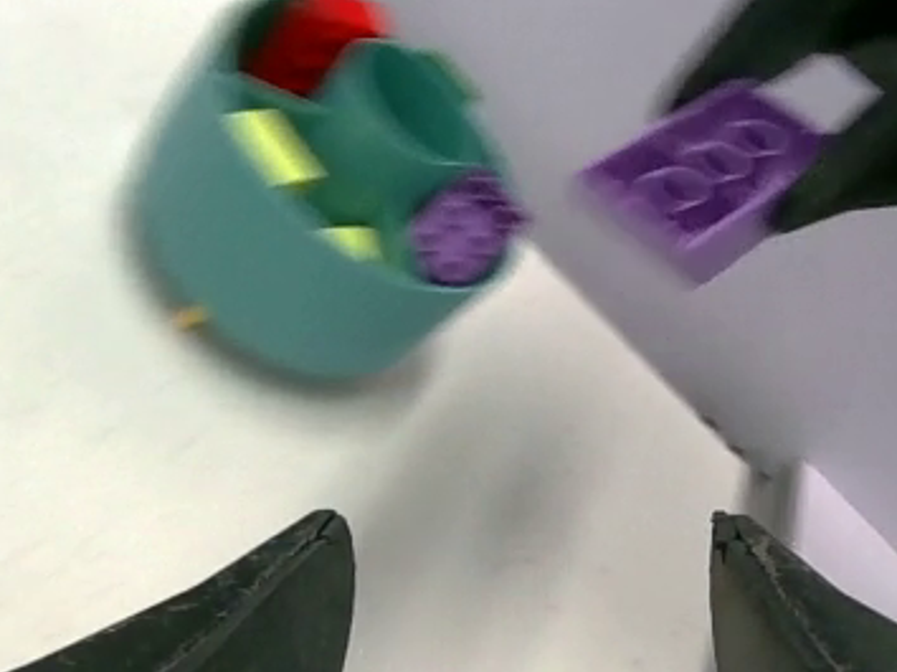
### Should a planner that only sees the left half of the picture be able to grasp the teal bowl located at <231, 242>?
yes

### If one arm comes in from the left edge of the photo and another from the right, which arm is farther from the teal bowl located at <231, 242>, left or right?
right

